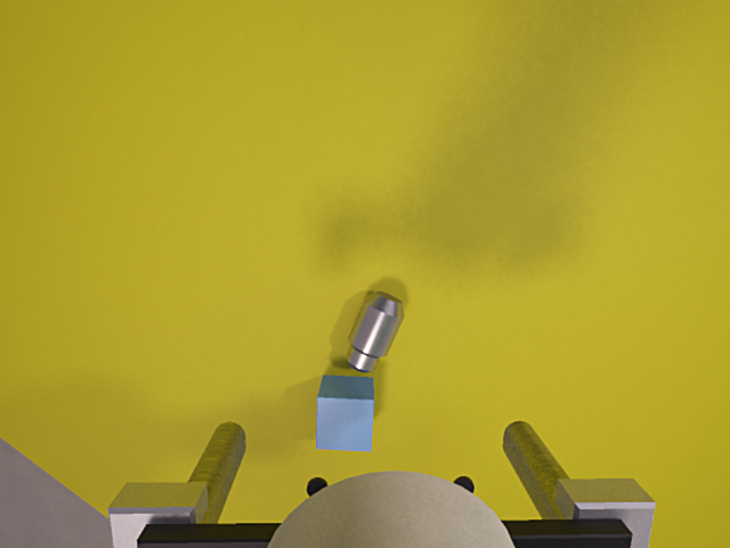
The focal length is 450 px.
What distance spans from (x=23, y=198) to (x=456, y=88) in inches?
10.22

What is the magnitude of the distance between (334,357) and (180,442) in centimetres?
11.6

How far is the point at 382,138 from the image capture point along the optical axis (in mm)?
255

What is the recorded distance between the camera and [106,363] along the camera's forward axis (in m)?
0.281

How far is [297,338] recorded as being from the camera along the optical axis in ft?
0.908

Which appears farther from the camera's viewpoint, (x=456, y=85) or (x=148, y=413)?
(x=148, y=413)

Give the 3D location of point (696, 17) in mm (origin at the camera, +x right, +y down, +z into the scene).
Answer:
(180, -139, 243)

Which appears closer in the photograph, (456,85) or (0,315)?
(456,85)

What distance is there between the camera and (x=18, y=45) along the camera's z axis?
24.9 centimetres

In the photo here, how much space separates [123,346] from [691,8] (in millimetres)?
379

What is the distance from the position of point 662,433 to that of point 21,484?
1.380m

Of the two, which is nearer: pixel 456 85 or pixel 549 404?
pixel 456 85

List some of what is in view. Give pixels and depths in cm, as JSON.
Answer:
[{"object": "block", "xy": [345, 413], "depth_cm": 25.1}, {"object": "plug", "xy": [374, 330], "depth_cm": 24.9}]

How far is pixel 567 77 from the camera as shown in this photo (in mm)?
249

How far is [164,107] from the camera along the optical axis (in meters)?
0.254

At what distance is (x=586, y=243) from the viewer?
0.265 metres

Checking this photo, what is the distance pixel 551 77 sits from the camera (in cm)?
24.9

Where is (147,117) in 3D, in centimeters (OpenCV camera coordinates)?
(-12.4, -8.9, 25.5)
